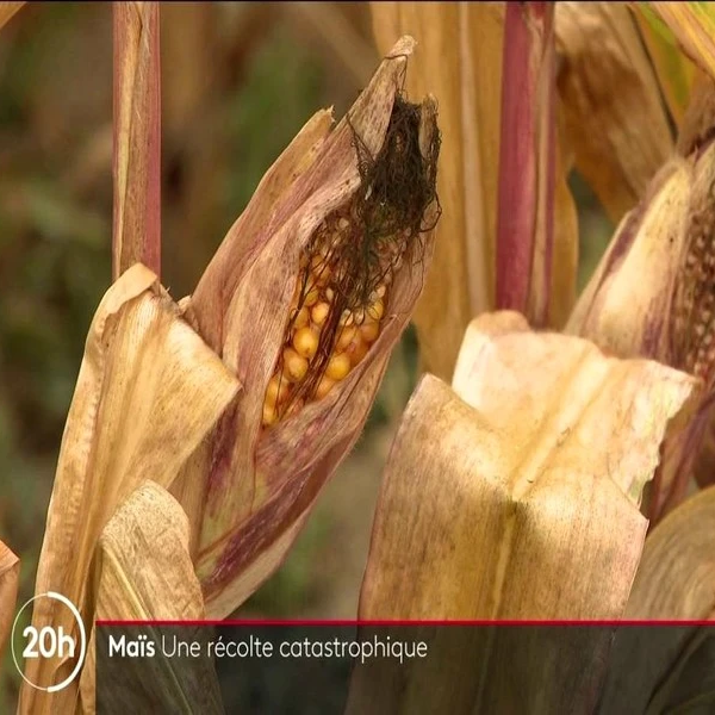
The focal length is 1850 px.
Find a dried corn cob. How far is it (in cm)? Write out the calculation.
Location: (353, 269)
Endpoints: (272, 424), (417, 105)
Size in pixels = √((417 - 272)² + (424 - 105)²) = 350 px
Actual size ≈ 10.7 cm
Distance from the camera = focal length × actual size / size in pixels = 1850 × 10.7 / 350 = 56.6 cm
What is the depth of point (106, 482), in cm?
56.0
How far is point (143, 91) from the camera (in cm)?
57.6
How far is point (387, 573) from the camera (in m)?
0.577
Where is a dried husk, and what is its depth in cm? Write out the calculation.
Location: (253, 333)
Endpoints: (219, 614), (405, 37)
Size in pixels = √((405 - 219)² + (614 - 37)²) = 606 px
Actual size ≈ 18.6 cm
Distance from the camera = focal length × actual size / size in pixels = 1850 × 18.6 / 606 = 56.8 cm
